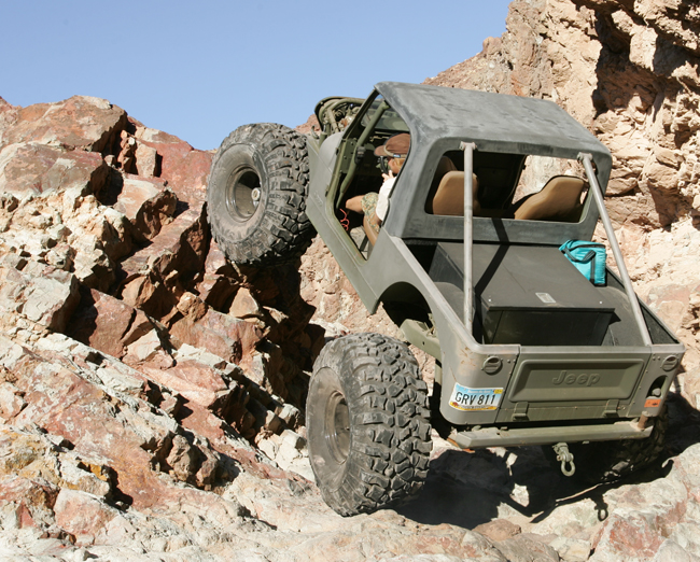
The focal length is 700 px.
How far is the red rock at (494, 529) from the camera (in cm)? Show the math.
Edge pixels: (472, 529), (521, 532)
Physical size: about 31.6 cm
Size in pixels = sqrt((521 - 472)^2 + (532 - 529)^2) = 49 px
Depth = focal length * physical size / size in pixels = 700 * 31.6 / 49 = 451.4 cm
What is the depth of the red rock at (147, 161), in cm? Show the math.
Edge pixels: (144, 144), (144, 177)
Physical size: about 34.0 cm
Size in pixels = 177 - 144 = 33 px
Depth = focal length * physical size / size in pixels = 700 * 34.0 / 33 = 721.2 cm
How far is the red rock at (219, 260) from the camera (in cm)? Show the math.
Edge pixels: (212, 238), (211, 274)
Physical size: about 34.6 cm
Size in pixels = sqrt((212 - 211)^2 + (274 - 238)^2) = 36 px
Depth = focal length * physical size / size in pixels = 700 * 34.6 / 36 = 672.8 cm
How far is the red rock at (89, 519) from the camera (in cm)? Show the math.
Edge pixels: (60, 490), (110, 521)
Physical size: about 28.7 cm
Size in pixels = sqrt((110 - 60)^2 + (521 - 490)^2) = 59 px
Depth = focal length * physical size / size in pixels = 700 * 28.7 / 59 = 340.5 cm
